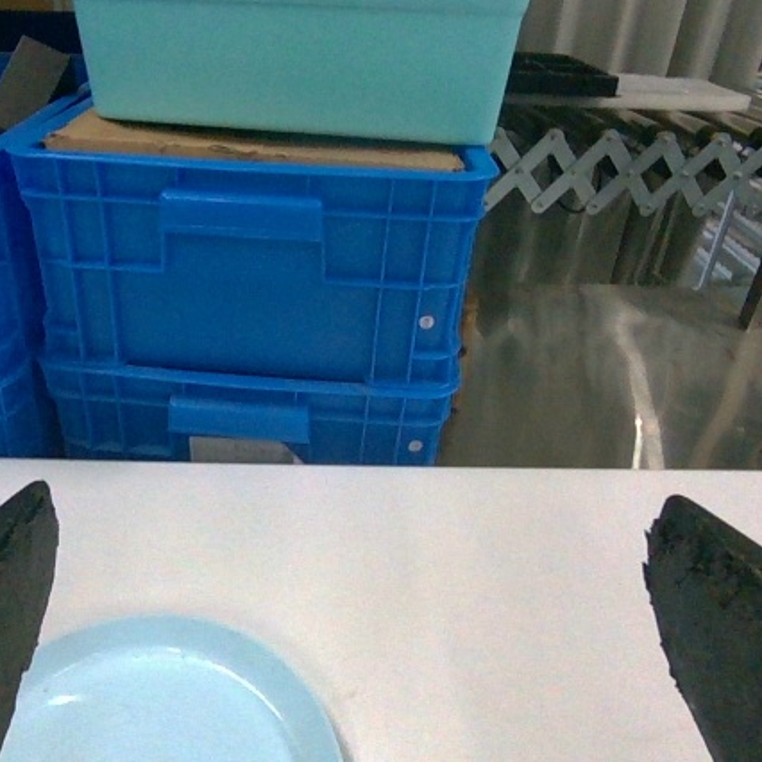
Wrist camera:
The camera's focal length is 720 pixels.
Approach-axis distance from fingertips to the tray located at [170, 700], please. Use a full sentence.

Projected onto the approach axis, the distance from the fingertips to the tray located at [170, 700] comes to 0.144 meters.

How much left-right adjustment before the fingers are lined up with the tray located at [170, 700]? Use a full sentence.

The side offset from the fingertips to the tray located at [170, 700] works out to 0.068 meters left.

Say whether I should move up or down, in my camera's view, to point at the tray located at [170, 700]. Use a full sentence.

From the wrist cam's viewpoint, getting the tool on the tray located at [170, 700] means going down.

